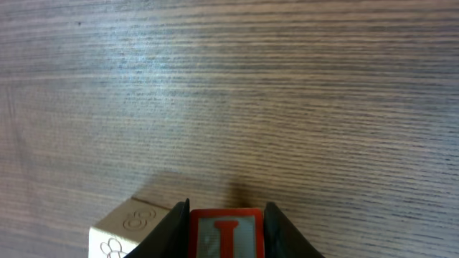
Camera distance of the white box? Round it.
10 centimetres
